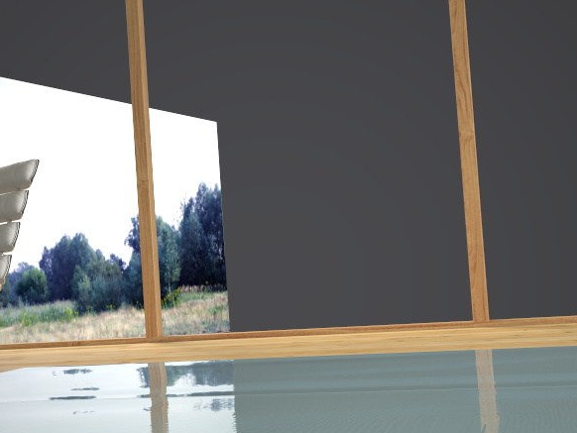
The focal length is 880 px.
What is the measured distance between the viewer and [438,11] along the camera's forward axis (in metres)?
4.80

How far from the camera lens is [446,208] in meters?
4.73

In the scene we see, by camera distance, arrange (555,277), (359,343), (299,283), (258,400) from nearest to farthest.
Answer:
(258,400) < (359,343) < (555,277) < (299,283)

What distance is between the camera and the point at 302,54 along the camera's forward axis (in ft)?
16.3

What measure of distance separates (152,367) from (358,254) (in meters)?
1.64

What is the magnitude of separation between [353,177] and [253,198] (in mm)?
588

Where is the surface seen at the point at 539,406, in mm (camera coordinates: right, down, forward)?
(568, 431, 1989)

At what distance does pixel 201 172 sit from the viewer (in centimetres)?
511

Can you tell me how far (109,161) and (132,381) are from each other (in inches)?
96.8

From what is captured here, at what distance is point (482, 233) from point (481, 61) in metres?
0.91

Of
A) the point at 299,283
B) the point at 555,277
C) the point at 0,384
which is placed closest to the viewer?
the point at 0,384

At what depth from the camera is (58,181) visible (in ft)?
17.6

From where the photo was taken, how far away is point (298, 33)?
500 cm

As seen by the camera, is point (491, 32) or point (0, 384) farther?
point (491, 32)

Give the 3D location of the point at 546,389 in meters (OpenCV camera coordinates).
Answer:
(0.66, 0.44, 2.24)

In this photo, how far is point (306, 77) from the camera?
16.3 feet

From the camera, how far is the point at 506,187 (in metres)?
4.66

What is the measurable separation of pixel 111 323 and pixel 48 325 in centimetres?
43

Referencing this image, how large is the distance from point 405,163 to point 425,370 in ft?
6.94

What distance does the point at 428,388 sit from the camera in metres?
2.40

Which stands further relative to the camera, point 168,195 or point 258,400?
point 168,195

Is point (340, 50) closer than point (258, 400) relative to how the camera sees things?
No

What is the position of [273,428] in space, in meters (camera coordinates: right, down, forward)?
(-0.03, 0.47, 1.92)
